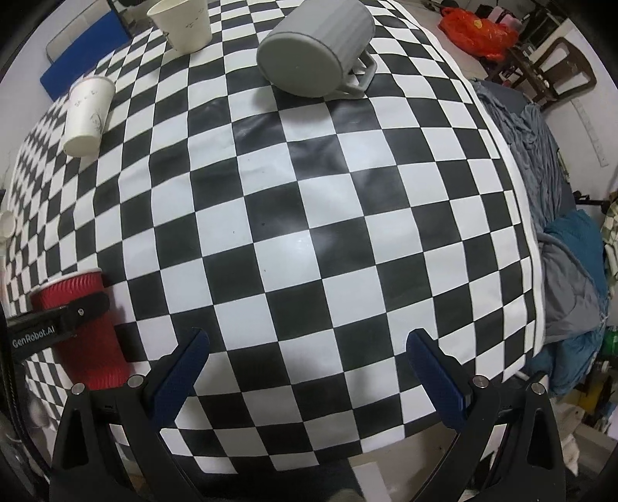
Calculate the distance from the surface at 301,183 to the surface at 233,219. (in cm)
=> 6.2
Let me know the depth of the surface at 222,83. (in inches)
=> 7.4
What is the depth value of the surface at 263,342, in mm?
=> 179
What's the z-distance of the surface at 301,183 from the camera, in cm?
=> 18.5
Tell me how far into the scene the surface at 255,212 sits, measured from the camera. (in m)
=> 0.183
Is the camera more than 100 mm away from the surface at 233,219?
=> Yes
